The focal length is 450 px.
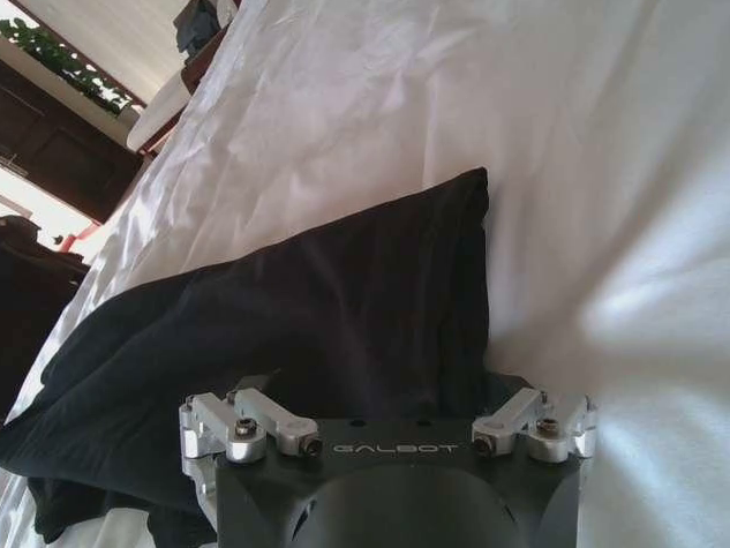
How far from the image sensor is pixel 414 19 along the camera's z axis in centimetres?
40.7

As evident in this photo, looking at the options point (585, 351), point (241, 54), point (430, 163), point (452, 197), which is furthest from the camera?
point (241, 54)

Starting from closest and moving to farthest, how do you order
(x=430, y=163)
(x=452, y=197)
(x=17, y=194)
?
(x=452, y=197) → (x=430, y=163) → (x=17, y=194)

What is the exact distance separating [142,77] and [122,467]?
14.817 ft

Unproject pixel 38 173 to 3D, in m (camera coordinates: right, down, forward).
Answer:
(-3.073, -0.946, 4.162)

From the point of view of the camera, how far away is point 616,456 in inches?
5.59

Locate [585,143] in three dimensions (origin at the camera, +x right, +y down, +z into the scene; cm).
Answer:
(10.0, -5.9, 20.6)

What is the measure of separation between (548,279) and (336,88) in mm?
335

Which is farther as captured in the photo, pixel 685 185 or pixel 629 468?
pixel 685 185

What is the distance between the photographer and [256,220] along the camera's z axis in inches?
15.59

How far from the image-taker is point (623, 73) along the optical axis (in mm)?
208

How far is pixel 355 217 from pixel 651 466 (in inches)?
7.18

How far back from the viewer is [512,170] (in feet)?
0.75

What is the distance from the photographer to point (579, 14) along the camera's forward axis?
250 millimetres

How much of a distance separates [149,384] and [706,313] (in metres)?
0.32

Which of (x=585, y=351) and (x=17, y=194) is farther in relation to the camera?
(x=17, y=194)

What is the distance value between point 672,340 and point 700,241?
0.120 ft

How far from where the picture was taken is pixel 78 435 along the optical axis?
33.0 centimetres

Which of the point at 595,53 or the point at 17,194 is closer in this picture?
the point at 595,53

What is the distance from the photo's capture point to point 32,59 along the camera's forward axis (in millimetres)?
4306

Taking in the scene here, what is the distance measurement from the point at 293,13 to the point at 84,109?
493.3 cm

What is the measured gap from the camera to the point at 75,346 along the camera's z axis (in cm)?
42.1

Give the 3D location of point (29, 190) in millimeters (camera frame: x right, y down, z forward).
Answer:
(-3182, -789, 4189)
